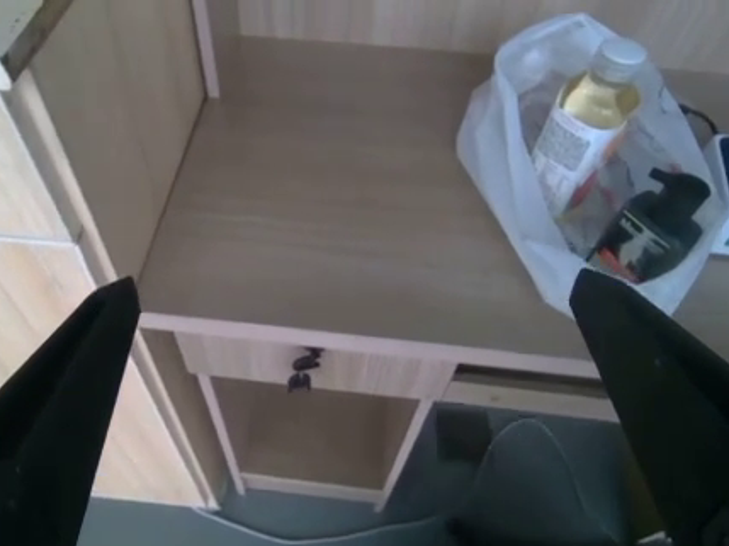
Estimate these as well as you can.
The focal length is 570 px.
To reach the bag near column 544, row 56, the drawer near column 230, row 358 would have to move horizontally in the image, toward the right.
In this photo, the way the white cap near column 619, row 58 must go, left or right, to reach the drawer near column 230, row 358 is left.
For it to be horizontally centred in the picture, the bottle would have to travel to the left.
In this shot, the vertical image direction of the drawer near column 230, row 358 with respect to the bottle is down.
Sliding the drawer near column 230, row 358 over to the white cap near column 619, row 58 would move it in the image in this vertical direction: up.
